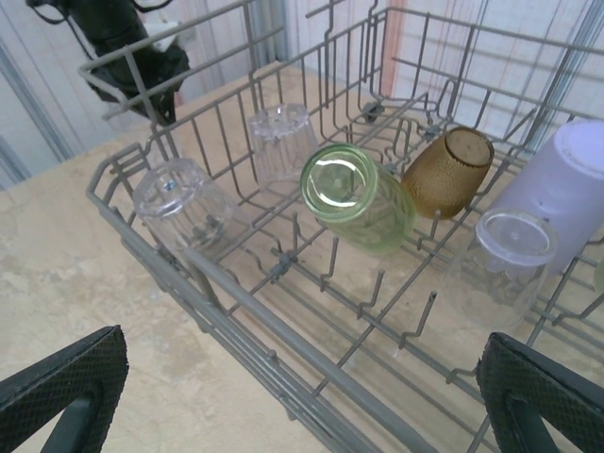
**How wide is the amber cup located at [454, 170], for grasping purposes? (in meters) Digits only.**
0.066

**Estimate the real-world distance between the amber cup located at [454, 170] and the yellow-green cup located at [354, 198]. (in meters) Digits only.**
0.130

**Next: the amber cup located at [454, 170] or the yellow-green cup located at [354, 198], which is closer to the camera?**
yellow-green cup

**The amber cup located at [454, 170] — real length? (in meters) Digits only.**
0.094

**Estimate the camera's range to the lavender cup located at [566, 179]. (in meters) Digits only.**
0.267

